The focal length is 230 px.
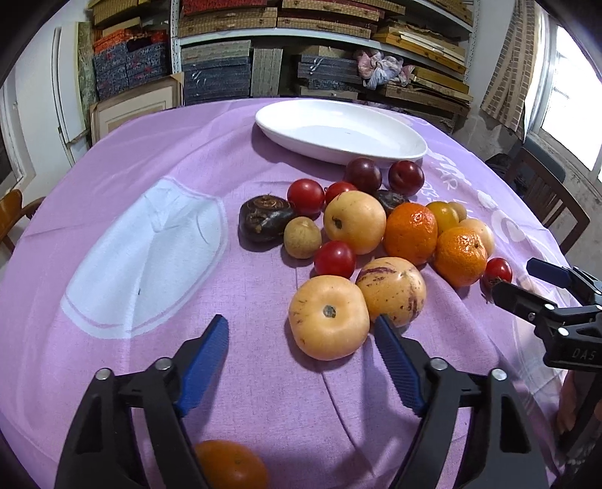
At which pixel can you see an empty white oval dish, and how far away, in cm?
(339, 130), 34.1 cm

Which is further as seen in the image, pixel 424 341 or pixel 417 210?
pixel 417 210

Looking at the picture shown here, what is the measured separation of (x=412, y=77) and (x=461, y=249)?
1479 mm

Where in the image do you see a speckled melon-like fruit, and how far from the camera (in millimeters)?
(391, 290), 118 millimeters

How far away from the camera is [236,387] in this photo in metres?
0.11

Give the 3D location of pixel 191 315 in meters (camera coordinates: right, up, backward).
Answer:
(-0.069, -0.037, -0.129)

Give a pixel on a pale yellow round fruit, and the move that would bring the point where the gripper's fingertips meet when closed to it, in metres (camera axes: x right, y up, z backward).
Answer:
[328,318], offset (0.013, 0.005, 0.022)

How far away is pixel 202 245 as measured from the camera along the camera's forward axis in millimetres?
168

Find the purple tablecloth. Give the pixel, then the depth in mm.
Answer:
(169, 151), 278 mm

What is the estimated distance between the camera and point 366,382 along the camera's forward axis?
4.41 inches

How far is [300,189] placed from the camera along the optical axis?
0.589 ft

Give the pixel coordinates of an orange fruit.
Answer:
(230,466)

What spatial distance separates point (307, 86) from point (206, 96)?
0.59 meters

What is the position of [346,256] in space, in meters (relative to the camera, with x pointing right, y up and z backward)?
(0.027, 0.000, -0.140)

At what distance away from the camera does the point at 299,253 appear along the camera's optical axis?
0.507ft

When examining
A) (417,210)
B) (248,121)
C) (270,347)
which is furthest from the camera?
(248,121)

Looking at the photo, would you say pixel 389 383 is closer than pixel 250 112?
Yes

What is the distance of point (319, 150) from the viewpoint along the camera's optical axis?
0.734ft

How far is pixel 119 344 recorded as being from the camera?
0.355ft

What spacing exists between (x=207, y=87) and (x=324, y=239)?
1.36 metres

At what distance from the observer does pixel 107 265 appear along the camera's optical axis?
136 mm

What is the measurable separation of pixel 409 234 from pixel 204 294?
0.14 meters
